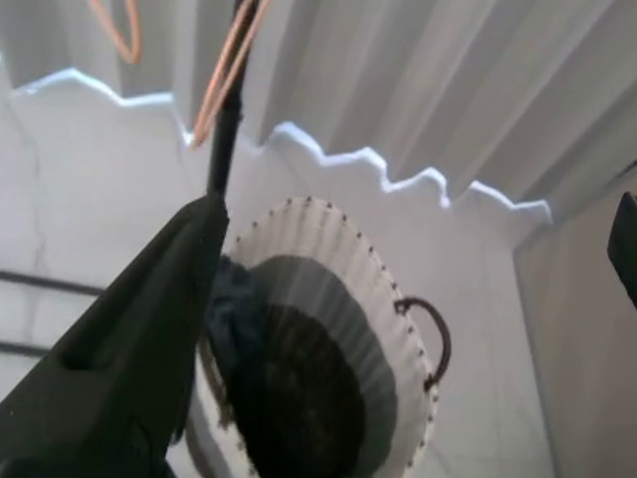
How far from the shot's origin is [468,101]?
4.154ft

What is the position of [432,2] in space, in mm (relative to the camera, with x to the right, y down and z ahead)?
(244, -507, 1060)

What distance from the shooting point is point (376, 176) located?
151.6cm

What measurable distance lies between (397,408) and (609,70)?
3.125 feet

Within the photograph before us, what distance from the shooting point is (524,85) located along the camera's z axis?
3.909 feet

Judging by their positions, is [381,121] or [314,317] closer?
[314,317]

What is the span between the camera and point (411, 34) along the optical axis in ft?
3.706

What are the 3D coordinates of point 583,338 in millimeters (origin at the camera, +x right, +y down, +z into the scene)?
(650, 246, 1191)

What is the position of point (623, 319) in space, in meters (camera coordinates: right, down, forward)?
(0.696, 0.185, 1.095)

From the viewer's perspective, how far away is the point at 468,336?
4.306 ft

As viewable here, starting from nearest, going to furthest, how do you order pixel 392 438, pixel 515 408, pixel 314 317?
1. pixel 392 438
2. pixel 314 317
3. pixel 515 408

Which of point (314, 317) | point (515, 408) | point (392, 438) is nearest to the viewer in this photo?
point (392, 438)

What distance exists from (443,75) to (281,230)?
60.7cm

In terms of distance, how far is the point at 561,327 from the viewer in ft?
4.146

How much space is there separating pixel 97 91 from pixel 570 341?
4.539 ft

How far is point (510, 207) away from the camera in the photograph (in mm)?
1575

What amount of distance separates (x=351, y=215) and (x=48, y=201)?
0.726m

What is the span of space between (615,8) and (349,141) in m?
0.734

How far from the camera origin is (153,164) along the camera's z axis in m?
1.350

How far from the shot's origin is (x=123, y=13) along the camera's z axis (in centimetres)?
119.0

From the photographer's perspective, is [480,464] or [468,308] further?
[468,308]

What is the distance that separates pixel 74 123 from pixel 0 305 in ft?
1.610
